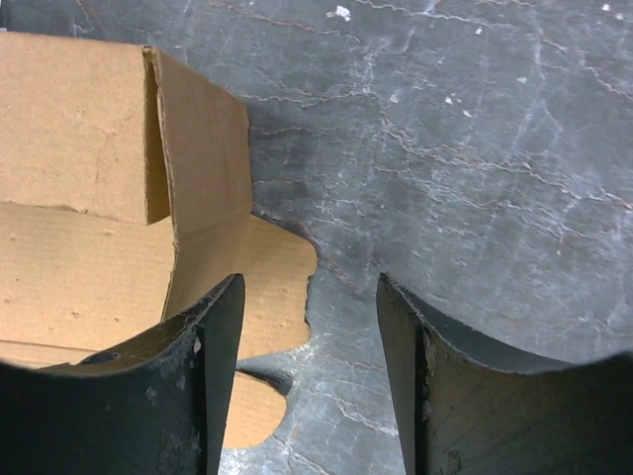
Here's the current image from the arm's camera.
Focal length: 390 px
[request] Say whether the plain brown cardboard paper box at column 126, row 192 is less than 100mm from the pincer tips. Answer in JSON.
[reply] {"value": true}
